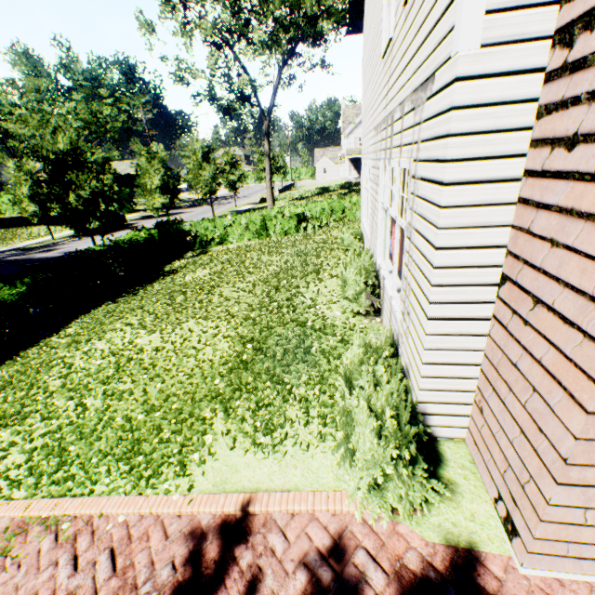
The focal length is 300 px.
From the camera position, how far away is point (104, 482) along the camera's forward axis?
386cm

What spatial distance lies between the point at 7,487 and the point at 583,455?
6.32 meters

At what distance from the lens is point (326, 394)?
4266 mm

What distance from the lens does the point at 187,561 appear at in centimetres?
290

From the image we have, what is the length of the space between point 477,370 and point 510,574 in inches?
64.8

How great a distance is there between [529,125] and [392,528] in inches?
141

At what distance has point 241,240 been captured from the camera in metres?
16.4

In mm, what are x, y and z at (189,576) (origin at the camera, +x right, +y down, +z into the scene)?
(-1015, 2617, 2787)

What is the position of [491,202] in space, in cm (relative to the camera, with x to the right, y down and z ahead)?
(149, -73, 229)

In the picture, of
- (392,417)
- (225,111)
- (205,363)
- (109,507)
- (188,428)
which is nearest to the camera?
(392,417)

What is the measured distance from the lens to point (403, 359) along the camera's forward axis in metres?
3.84

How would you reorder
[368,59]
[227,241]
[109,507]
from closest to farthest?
[109,507]
[368,59]
[227,241]

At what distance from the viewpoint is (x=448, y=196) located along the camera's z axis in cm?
231

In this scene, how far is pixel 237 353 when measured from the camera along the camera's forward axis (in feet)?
18.9

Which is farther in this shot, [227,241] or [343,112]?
[343,112]

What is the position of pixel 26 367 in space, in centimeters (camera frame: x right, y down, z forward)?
(-660, 171, 725)

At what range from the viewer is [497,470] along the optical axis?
8.48 feet

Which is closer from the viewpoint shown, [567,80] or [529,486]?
[567,80]

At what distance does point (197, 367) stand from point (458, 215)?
17.1ft

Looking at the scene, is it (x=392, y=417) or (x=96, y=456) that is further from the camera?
(x=96, y=456)

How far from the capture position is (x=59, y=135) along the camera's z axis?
1328 cm

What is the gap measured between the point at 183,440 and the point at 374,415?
107 inches

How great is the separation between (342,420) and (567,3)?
12.3 feet
